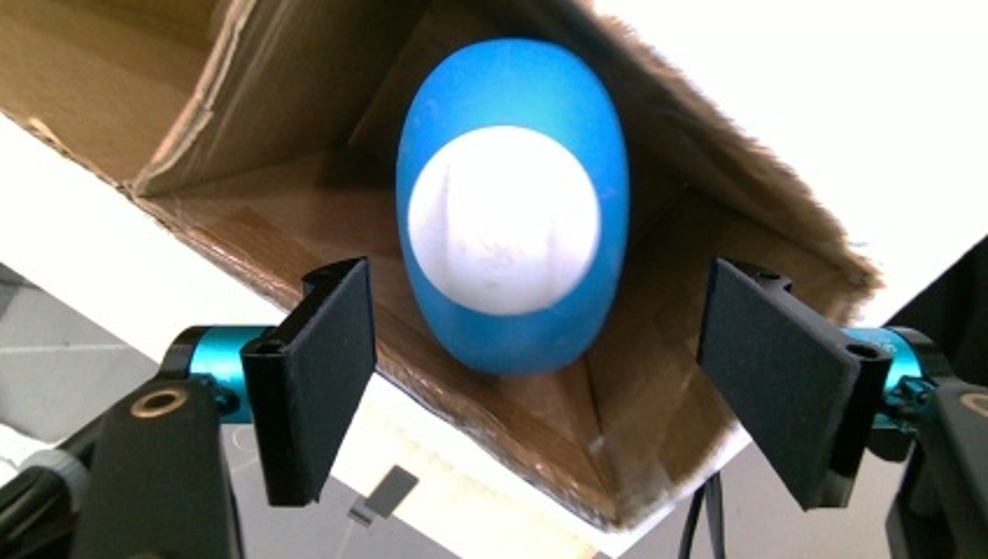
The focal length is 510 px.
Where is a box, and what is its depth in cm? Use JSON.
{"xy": [227, 103], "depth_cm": 11.8}
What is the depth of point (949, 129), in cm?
25.3
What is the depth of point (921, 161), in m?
0.259
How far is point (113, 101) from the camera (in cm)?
14.5
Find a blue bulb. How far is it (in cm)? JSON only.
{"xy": [513, 159], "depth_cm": 8.2}
